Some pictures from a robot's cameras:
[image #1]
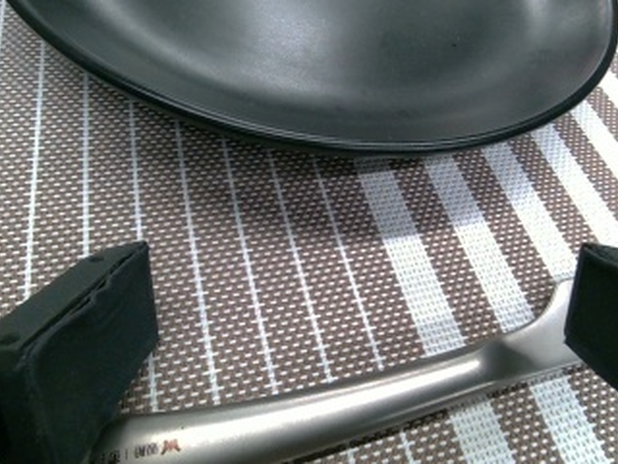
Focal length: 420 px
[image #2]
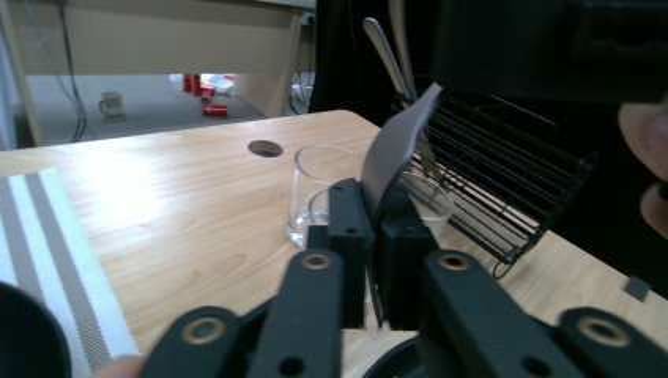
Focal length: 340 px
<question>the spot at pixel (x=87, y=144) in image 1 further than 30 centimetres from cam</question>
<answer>No.</answer>
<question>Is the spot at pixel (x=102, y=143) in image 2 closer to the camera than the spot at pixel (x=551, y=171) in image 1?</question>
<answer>No.</answer>
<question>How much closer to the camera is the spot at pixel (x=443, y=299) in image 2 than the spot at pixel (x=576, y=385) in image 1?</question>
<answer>4.0 centimetres.</answer>
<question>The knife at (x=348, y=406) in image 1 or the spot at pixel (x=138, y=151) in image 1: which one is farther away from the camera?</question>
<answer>The spot at pixel (x=138, y=151) in image 1.</answer>
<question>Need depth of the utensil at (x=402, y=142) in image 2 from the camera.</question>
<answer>8.4 centimetres.</answer>
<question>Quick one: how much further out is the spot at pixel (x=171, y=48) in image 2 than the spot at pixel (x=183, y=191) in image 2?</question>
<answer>111.1 centimetres.</answer>
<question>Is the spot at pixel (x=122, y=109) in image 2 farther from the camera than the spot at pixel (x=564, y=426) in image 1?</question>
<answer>Yes.</answer>
